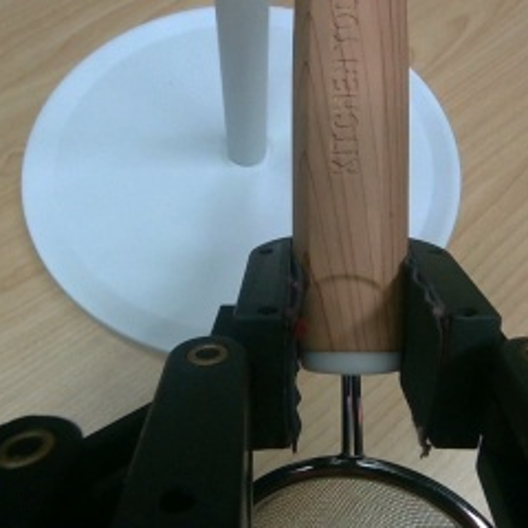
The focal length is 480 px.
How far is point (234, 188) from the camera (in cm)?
22.7
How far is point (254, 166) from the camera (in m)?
0.23
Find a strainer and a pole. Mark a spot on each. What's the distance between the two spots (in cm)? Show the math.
Strainer: at (353, 500), depth ≈ 9.0 cm
Pole: at (240, 75), depth ≈ 18.7 cm
Difference across the image ≈ 12.3 cm
Depth difference = 18.7 - 9.0 = 9.7 cm
Distance = √(difference across the image² + depth difference²) = √(12.3² + 9.7²) = 15.7 cm
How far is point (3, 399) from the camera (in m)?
0.19
